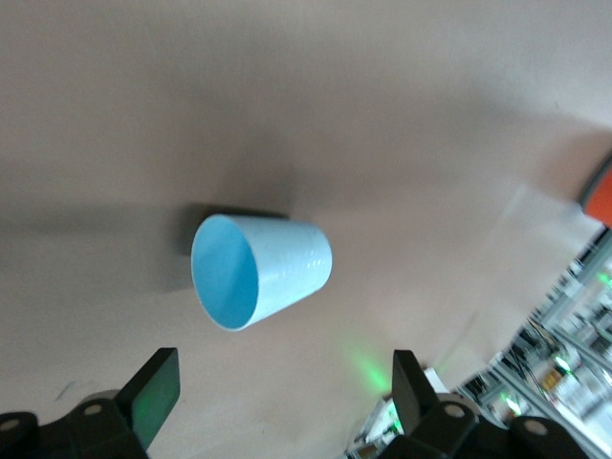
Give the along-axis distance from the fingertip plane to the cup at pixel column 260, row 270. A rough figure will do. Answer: 0.06 m.
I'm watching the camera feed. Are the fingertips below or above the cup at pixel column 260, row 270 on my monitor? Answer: Below.
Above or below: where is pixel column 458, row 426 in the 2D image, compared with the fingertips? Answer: Below.
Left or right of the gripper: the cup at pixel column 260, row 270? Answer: Left.
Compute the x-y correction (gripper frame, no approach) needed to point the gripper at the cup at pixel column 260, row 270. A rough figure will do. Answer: Left: 0.02 m, up: 0.04 m.
